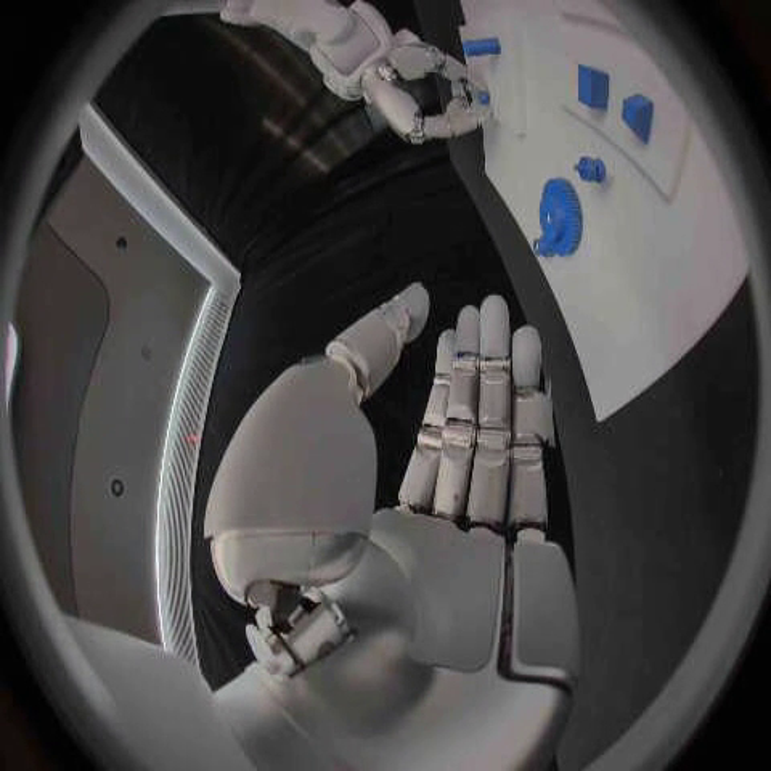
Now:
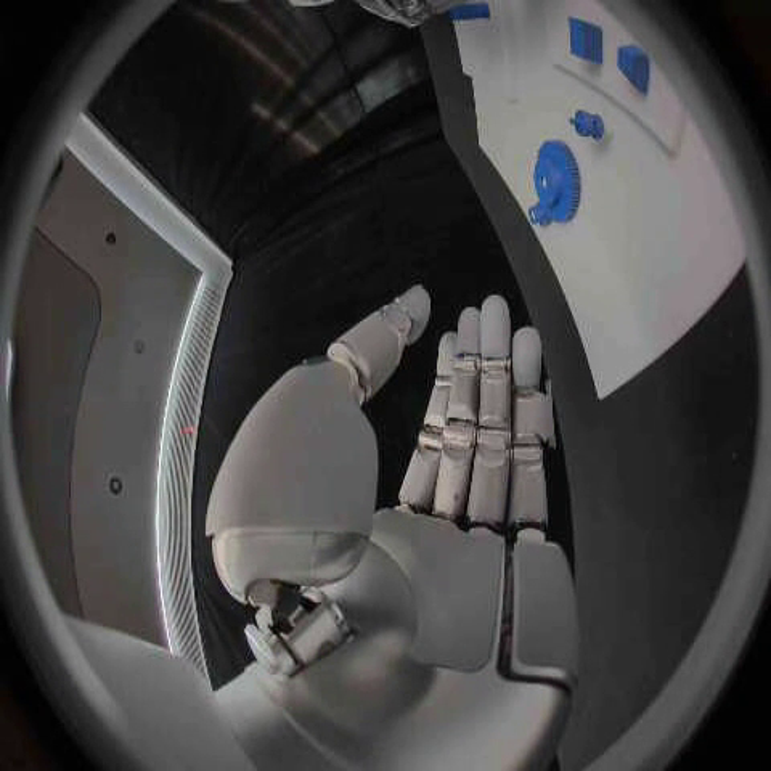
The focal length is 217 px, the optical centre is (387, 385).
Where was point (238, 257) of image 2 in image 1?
[246, 271]
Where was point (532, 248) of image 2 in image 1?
[535, 275]
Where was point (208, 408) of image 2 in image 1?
[212, 417]
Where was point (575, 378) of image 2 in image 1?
[575, 398]
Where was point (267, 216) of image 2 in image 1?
[276, 231]
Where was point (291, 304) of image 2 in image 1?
[298, 320]
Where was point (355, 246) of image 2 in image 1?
[363, 265]
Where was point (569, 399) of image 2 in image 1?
[569, 418]
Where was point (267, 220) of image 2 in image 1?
[275, 236]
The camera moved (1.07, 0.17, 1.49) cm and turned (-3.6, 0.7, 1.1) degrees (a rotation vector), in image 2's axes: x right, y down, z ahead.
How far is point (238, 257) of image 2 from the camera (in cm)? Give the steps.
In image 1: (246, 271)
Lens distortion: too large to triangulate
Estimated depth ≈ 152.4 cm
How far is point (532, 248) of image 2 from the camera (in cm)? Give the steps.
In image 1: (535, 275)
Lens distortion: too large to triangulate
Estimated depth ≈ 22.4 cm
